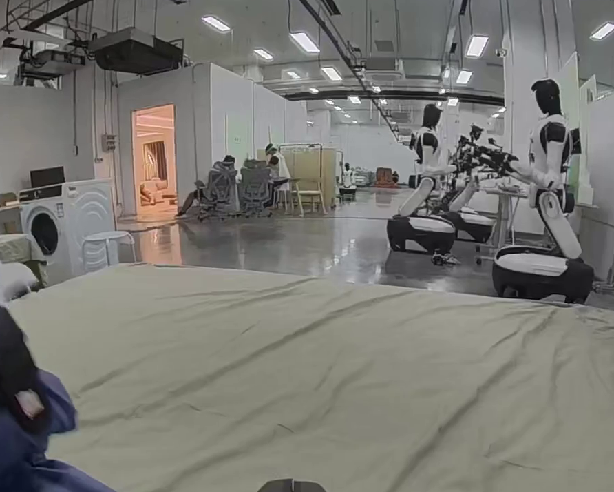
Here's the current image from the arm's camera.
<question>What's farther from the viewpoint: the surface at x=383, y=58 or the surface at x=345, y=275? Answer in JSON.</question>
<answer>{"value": "surface at x=383, y=58"}</answer>
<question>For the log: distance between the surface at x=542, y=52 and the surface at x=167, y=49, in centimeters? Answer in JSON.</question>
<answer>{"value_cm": 665}</answer>
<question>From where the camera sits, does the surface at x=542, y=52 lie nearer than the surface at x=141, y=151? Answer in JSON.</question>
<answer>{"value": true}</answer>
